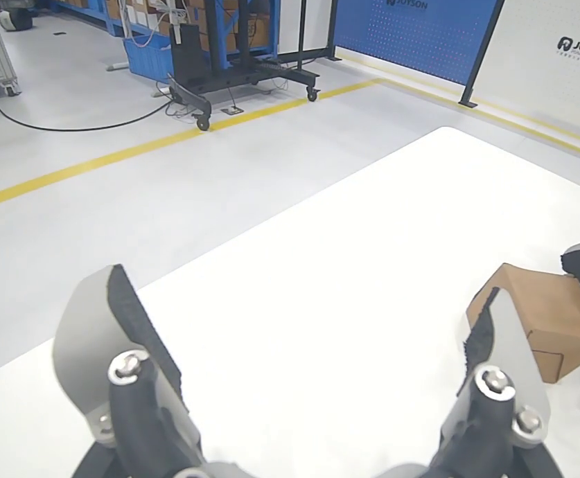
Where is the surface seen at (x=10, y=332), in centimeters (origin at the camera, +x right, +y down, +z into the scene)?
(-82.5, 27.1, 97.6)

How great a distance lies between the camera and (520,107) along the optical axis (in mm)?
2669

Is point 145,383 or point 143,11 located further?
point 143,11

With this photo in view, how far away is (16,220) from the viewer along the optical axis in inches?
53.75

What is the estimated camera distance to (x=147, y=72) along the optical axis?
2.745 metres

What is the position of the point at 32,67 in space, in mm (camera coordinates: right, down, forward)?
(-2099, -1398, 2864)

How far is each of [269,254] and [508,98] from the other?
3.193 m

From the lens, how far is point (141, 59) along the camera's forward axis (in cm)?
271.9

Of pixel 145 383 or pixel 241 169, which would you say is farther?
pixel 241 169

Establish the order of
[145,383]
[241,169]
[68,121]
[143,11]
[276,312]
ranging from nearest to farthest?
[145,383] → [276,312] → [241,169] → [68,121] → [143,11]

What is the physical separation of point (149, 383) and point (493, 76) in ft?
11.350

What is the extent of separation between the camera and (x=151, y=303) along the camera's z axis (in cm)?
34.1

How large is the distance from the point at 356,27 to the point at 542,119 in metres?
1.951

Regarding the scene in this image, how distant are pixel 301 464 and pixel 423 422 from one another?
112mm

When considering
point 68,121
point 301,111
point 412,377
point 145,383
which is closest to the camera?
point 145,383

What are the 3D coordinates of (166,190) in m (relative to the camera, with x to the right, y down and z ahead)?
(-0.563, -0.218, 1.591)

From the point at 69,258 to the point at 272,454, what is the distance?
1.258 m

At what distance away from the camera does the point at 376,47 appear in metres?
3.335

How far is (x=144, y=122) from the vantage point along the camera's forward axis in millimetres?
2143

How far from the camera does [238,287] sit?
0.365 m

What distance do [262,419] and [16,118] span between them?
259.3 centimetres

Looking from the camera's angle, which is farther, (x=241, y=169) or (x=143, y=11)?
(x=143, y=11)

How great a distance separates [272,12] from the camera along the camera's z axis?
9.539 ft
